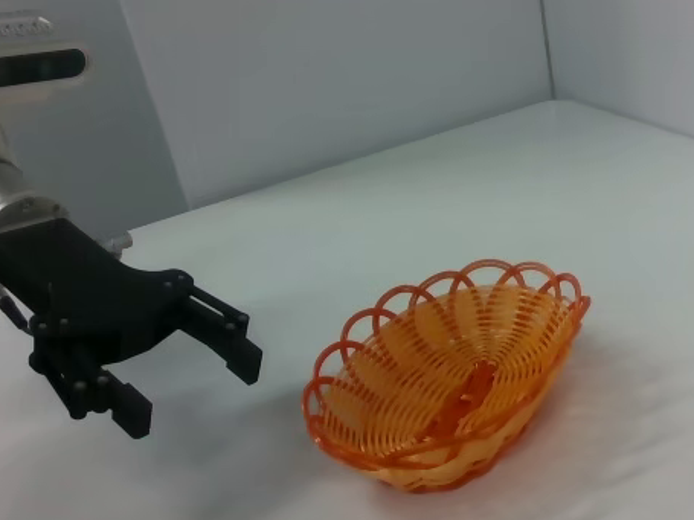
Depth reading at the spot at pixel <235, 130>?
approx. 88.7 centimeters
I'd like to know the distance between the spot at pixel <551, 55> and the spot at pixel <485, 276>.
approx. 40.4 centimeters
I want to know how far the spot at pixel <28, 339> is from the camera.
approx. 69.3 centimeters
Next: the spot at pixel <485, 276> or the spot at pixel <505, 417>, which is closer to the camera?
the spot at pixel <505, 417>
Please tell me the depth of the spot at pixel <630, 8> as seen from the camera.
approx. 77.6 centimeters
